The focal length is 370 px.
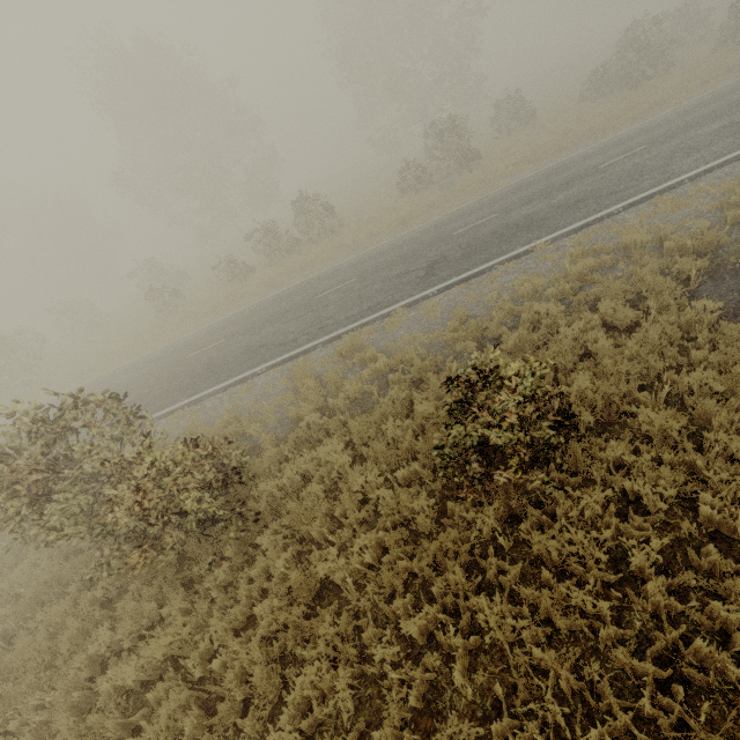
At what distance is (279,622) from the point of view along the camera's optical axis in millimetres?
4809

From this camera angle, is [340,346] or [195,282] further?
[195,282]

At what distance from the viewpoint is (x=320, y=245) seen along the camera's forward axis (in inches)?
877

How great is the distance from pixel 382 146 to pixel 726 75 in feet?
89.5

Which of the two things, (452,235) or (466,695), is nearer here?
(466,695)

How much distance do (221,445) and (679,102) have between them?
949 inches

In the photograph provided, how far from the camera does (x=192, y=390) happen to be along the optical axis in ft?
40.4

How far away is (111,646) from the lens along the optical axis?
5953 mm

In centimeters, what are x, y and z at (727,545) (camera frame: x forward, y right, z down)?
(406, 393, 192)

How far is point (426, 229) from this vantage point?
16.3 m

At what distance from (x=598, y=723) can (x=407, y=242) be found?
597 inches

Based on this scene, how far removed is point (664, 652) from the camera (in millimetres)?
3580

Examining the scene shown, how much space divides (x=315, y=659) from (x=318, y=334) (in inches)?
344

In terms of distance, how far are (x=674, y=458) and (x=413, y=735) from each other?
446cm

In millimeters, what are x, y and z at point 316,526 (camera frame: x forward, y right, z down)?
(6098, -886, 2582)

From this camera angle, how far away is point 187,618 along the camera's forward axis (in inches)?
220

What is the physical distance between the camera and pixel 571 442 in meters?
5.16

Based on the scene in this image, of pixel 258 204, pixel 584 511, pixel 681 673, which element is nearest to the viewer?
pixel 681 673

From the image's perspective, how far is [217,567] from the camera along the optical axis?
6430 mm

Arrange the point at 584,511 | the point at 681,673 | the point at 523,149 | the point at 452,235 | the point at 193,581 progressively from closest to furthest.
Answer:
the point at 681,673
the point at 584,511
the point at 193,581
the point at 452,235
the point at 523,149

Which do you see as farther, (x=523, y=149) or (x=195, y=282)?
(x=195, y=282)

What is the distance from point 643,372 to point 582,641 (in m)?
4.13
